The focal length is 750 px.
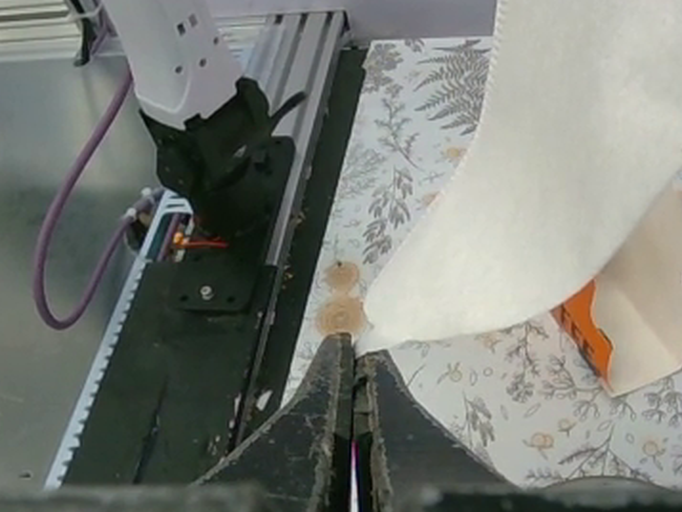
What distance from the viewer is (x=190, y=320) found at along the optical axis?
0.596 meters

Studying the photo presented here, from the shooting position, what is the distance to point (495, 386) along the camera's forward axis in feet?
1.689

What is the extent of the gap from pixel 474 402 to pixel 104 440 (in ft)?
0.873

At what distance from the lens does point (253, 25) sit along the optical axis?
849 millimetres

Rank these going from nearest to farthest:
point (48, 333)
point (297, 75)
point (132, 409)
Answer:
point (132, 409)
point (48, 333)
point (297, 75)

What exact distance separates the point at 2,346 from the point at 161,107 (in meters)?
0.253

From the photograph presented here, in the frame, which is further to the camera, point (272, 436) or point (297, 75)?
point (297, 75)

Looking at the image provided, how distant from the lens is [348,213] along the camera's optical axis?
64.6 cm

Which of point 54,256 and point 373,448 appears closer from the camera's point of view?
point 373,448

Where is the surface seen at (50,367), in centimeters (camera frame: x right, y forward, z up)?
(-22.9, 59.5, -8.8)

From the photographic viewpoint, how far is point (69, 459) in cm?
53.6

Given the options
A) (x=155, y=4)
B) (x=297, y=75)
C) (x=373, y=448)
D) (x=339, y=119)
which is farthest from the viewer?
(x=297, y=75)

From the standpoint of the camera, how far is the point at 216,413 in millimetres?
540

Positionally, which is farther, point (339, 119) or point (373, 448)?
point (339, 119)

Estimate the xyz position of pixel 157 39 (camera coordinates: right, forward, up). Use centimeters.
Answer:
(-11.5, 47.5, 13.6)

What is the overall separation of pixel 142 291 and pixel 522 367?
313 millimetres

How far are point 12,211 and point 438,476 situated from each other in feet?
2.376

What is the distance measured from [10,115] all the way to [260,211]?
14.51 inches

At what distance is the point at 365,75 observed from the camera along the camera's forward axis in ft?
2.498

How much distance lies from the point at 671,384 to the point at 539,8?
0.425 metres

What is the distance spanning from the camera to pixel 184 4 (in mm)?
472

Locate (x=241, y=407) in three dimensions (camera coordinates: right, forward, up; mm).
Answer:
(-72, 543, -110)

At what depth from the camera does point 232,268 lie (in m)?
0.615
